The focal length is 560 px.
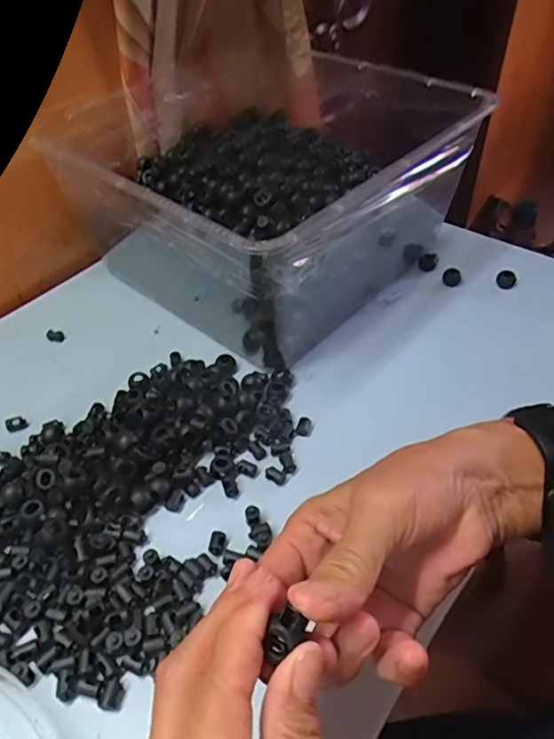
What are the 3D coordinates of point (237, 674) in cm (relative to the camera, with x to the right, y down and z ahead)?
(-1.3, 10.3, 19.0)

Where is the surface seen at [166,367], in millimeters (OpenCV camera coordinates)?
(-95, -2, 481)

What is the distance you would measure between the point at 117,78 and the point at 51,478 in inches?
15.78

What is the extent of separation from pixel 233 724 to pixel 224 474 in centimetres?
22.1

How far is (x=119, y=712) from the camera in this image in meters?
0.294

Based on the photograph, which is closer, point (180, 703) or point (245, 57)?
point (180, 703)

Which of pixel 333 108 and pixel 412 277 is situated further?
pixel 333 108

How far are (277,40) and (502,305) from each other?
0.411 m

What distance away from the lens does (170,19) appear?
551 millimetres

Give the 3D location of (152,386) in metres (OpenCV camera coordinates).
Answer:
(-0.102, 0.014, 0.459)

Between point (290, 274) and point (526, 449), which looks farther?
point (290, 274)

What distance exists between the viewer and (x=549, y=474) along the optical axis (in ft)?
0.894

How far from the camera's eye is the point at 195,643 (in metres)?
0.206

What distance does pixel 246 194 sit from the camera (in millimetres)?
506

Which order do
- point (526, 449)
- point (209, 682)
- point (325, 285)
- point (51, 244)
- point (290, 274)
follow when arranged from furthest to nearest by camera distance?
point (51, 244), point (325, 285), point (290, 274), point (526, 449), point (209, 682)

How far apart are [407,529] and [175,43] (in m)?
0.546

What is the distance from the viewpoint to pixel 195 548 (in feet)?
1.172

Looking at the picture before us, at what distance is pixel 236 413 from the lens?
423 millimetres

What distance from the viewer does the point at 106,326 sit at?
53.3cm

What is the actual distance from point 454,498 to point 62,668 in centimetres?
22.7

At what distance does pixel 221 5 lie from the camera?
607 mm

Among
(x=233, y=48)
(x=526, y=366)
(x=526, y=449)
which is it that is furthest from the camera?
(x=233, y=48)

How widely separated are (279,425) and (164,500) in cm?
10.1
